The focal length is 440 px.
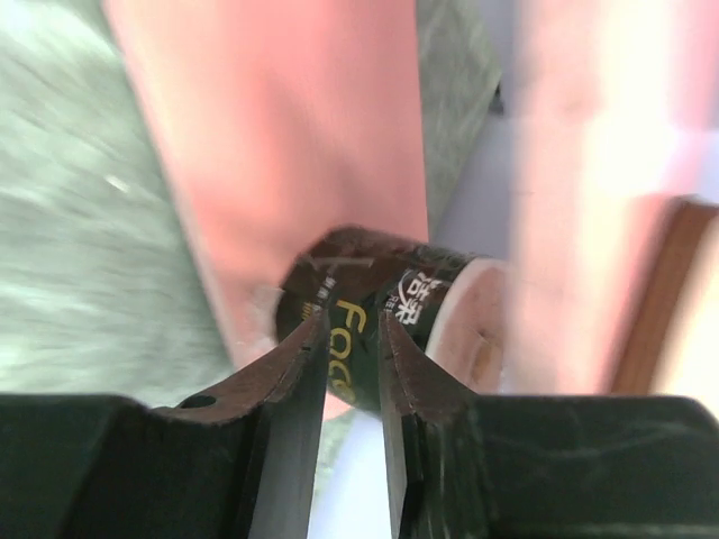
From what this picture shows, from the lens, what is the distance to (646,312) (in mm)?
150

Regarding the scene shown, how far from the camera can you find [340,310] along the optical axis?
0.724ft

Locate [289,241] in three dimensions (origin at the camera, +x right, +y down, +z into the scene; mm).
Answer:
(-44, -14, 246)

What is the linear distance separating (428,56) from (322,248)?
0.624 feet

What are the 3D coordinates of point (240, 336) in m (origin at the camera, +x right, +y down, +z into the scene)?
(-0.069, 0.038, 0.241)

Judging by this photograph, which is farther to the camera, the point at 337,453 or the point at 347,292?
the point at 337,453

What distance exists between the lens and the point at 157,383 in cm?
24.0

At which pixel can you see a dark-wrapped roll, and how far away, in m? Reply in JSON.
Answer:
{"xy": [433, 290], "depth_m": 0.204}

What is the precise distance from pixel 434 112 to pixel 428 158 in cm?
3.7

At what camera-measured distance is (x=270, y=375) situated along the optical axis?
0.090 metres

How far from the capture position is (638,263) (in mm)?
153

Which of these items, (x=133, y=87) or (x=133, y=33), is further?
(x=133, y=87)

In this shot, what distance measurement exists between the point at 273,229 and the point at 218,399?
0.167 metres

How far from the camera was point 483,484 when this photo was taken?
34 millimetres

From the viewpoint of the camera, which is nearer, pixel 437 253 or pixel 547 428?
pixel 547 428

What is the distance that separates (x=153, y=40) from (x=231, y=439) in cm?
17.2

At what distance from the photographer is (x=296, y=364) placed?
0.098m

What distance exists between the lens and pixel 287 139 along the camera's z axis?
0.746 feet
